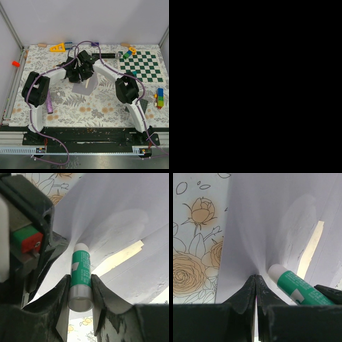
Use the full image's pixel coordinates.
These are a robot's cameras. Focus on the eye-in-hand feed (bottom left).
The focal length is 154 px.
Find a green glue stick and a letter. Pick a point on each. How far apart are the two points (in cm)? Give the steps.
Green glue stick: at (81, 266), depth ≈ 13.8 cm
Letter: at (119, 256), depth ≈ 18.0 cm
Difference across the image ≈ 4.6 cm
Depth difference = 18.0 - 13.8 = 4.2 cm
Total distance = √(difference across the image² + depth difference²) = √(4.6² + 4.2²) = 6.2 cm
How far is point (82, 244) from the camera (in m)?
0.168
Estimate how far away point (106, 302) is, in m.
0.079
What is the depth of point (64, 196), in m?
0.159
